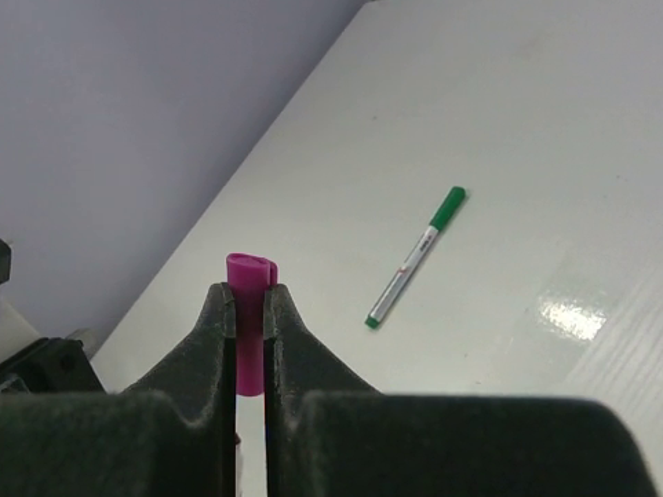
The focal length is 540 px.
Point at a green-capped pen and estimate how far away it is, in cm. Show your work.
Pixel: (456, 196)
Edges: (369, 326), (462, 188)
Apparent span = sqrt((462 - 369)^2 + (326 - 188)^2) = 166 px
True span: about 14.2 cm
Depth = focal length * true span / apparent span = 540 * 14.2 / 166 = 46.2 cm
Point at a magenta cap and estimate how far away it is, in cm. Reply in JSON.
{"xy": [251, 274], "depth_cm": 13.9}
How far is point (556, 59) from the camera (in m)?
0.48
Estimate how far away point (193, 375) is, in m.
0.09
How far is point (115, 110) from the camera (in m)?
0.77
